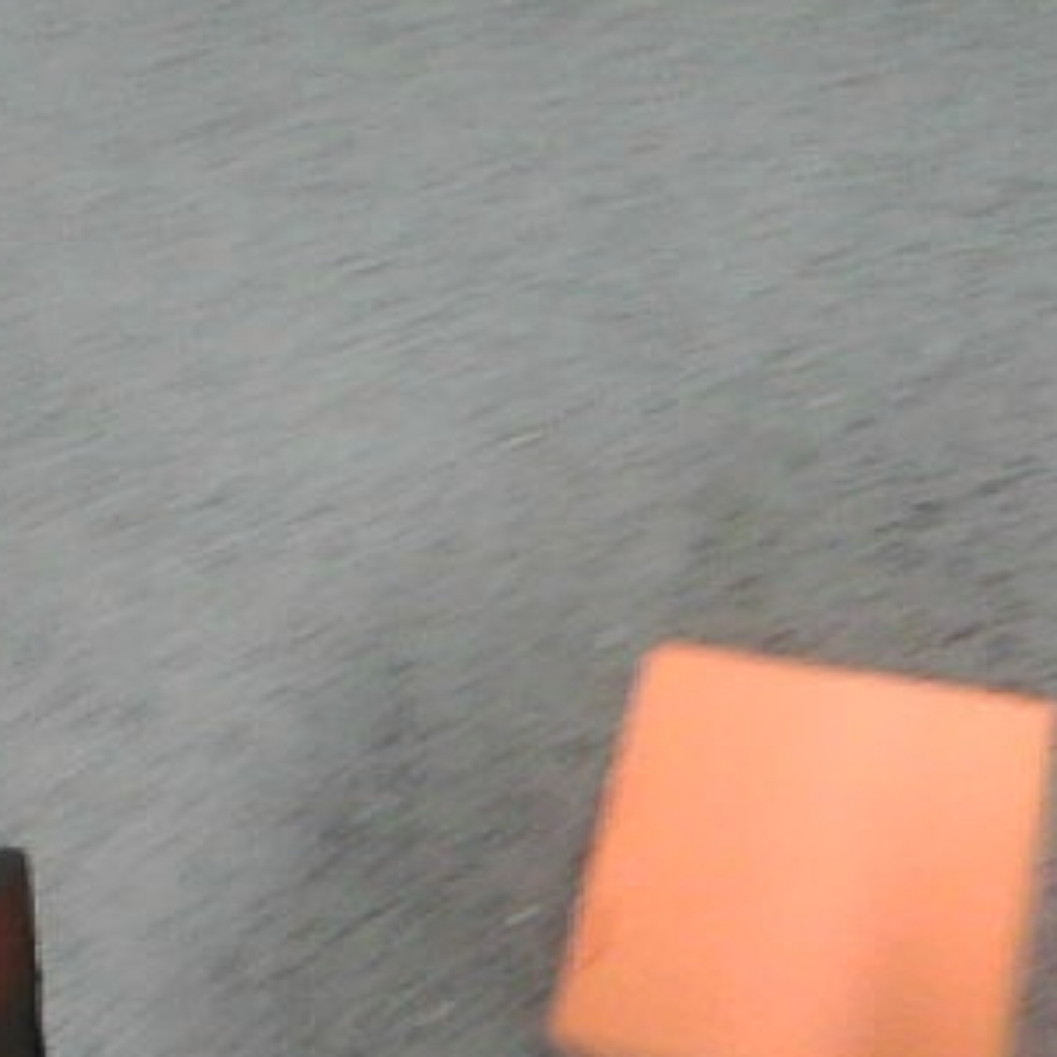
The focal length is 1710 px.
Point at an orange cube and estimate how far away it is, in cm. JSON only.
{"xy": [813, 897], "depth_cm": 24.3}
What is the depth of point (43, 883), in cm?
34.3
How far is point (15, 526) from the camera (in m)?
0.384
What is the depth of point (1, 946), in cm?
9.9
